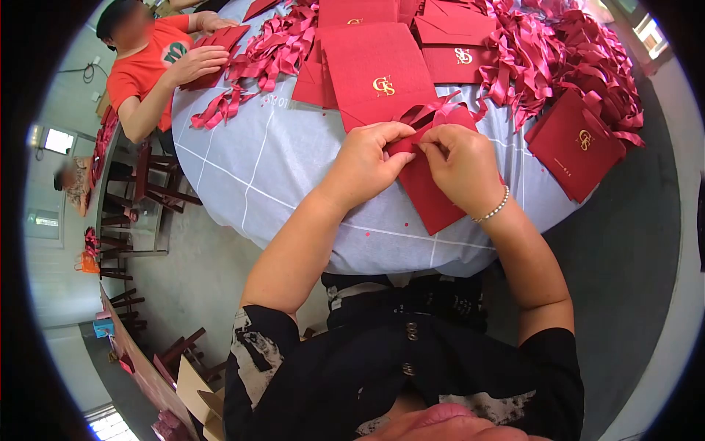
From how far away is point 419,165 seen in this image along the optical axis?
11.57 inches

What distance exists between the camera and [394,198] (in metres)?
0.31

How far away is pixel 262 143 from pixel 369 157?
0.23 metres

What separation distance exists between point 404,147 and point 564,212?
297 millimetres

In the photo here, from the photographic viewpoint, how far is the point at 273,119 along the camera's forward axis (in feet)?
1.12

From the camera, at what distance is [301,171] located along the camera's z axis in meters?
0.33

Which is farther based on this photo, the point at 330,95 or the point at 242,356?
the point at 330,95

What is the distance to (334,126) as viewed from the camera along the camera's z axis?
332mm

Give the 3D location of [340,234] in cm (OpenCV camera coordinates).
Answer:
(-4.4, 1.9, 31.2)

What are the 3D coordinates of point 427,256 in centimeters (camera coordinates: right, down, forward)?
(7.7, 4.9, 30.5)

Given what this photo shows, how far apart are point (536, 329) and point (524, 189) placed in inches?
8.20

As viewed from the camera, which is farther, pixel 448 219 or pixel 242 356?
pixel 448 219

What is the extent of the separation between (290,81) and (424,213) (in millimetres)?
341

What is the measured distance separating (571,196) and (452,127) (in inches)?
10.69

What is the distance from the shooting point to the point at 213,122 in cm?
34.7

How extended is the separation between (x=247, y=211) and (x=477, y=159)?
1.128ft

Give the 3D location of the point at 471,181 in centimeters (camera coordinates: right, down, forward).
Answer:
(10.3, -4.1, 21.6)

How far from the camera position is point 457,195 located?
0.759ft

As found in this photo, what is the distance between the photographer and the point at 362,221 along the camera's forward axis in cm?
31.0

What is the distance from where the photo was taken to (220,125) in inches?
14.22

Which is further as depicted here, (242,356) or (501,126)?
(501,126)
